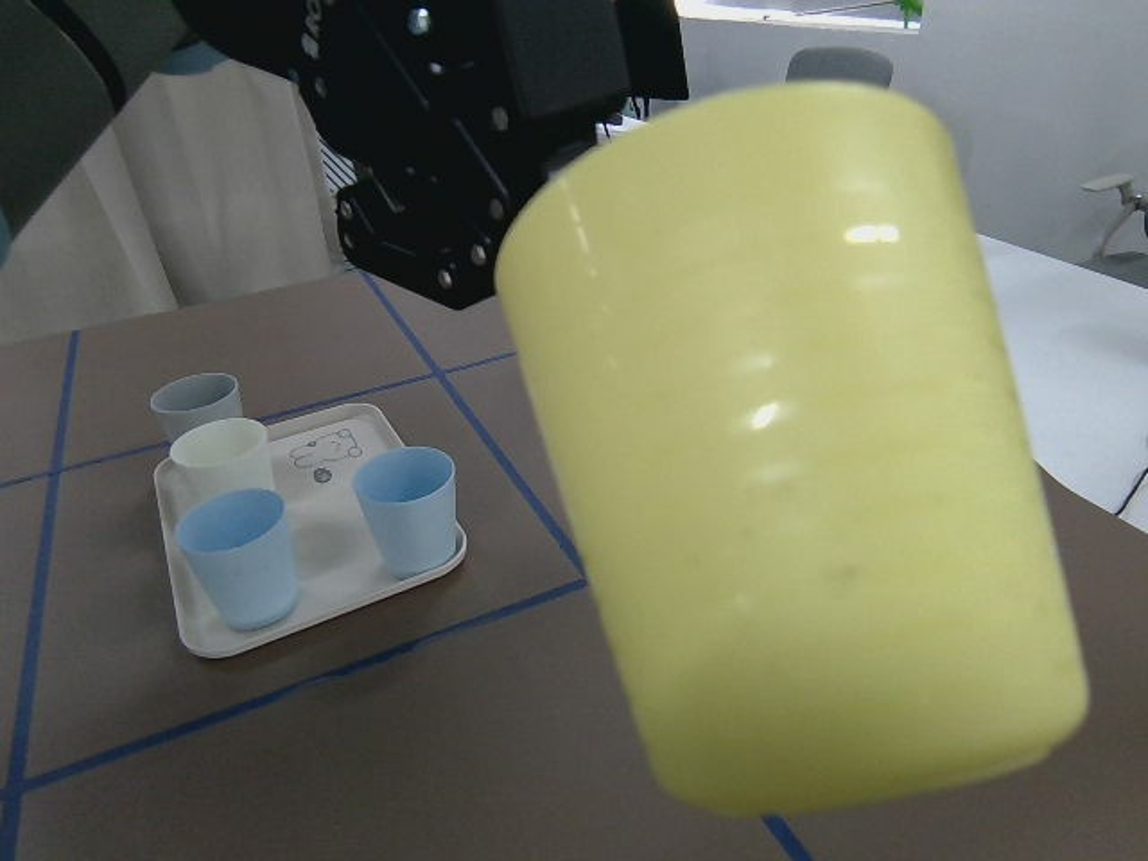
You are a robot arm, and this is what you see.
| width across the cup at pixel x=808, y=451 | 0.08 m |
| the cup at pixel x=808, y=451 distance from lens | 0.12 m |
